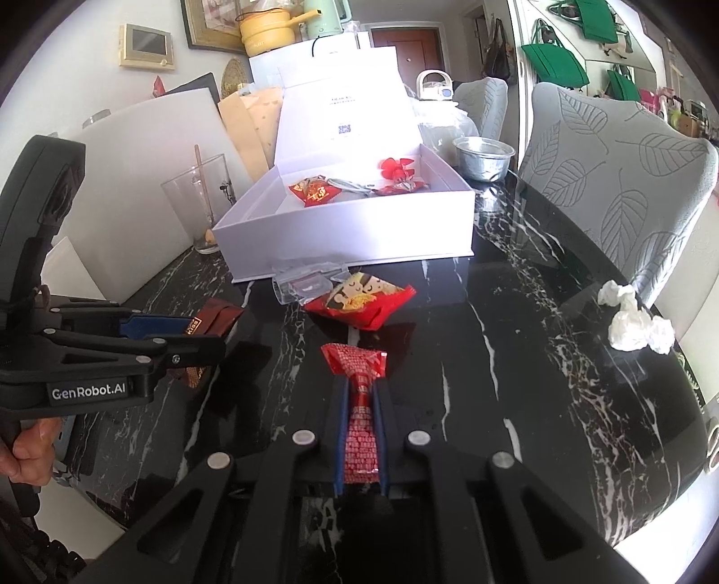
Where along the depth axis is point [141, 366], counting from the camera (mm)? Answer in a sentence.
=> The z-distance from the camera to point [141, 366] is 82 millimeters.
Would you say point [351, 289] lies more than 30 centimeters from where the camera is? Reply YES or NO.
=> NO
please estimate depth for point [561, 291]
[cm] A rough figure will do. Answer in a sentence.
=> The z-distance from the camera to point [561, 291] is 18 centimeters.
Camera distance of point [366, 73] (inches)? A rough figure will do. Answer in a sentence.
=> From the lens, point [366, 73] is about 15 inches away.
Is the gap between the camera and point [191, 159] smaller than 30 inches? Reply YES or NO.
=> YES
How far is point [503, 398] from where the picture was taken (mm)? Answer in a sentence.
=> In camera coordinates, point [503, 398] has a depth of 130 millimeters.
